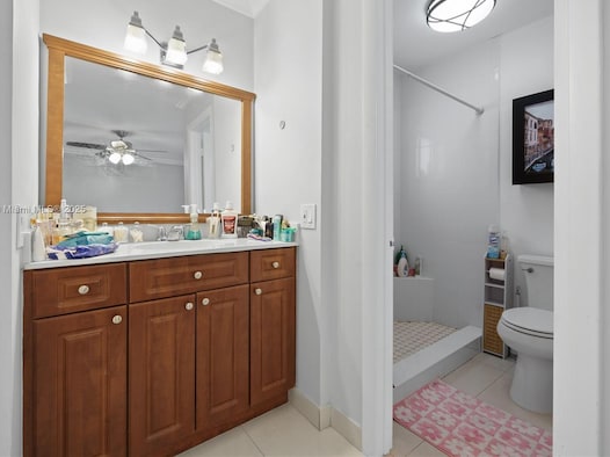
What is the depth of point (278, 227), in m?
1.817
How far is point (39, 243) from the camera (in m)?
1.125
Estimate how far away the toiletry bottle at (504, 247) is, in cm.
246.3
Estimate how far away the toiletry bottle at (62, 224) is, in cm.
138.4
